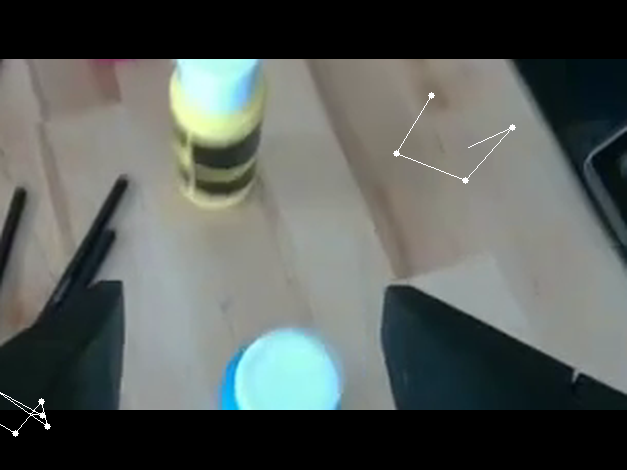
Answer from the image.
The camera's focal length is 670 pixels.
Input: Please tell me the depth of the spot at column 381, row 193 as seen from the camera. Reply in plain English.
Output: Close to 30.2 centimetres.
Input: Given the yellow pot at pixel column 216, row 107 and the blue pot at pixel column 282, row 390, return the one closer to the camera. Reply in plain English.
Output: The blue pot is nearer.
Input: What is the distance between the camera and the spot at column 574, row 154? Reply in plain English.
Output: About 31.5 centimetres.
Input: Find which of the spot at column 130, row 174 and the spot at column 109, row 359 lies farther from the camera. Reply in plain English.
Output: That would be the spot at column 130, row 174.
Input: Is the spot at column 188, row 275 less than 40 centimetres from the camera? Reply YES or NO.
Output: YES
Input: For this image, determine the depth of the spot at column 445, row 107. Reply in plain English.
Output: I'd say 32.1 centimetres.
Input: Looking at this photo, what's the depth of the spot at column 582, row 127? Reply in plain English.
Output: That's 31.6 centimetres.
